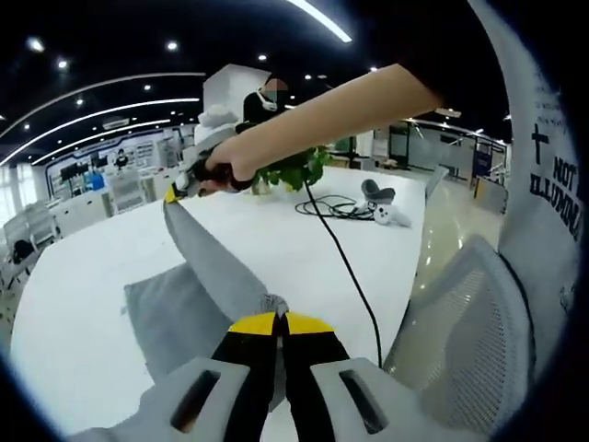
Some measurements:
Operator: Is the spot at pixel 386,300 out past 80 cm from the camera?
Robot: no
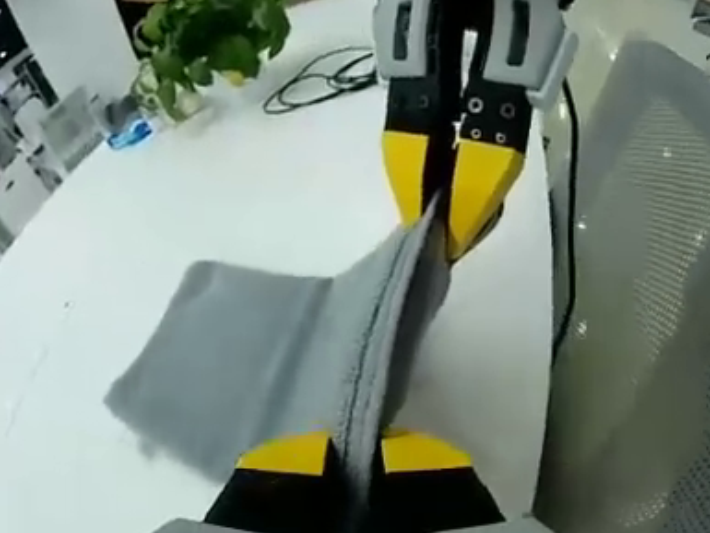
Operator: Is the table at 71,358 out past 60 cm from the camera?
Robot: no
